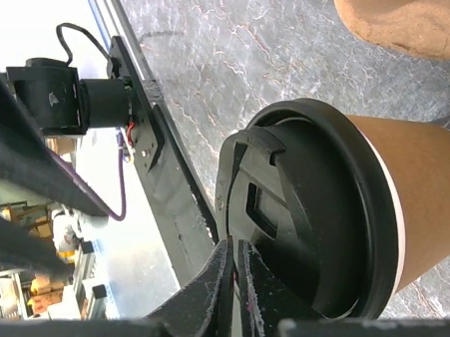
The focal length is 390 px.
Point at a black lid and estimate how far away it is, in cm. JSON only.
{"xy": [304, 191], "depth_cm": 11.2}
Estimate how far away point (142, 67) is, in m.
0.492
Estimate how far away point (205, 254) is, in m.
0.125
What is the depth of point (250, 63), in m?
0.307
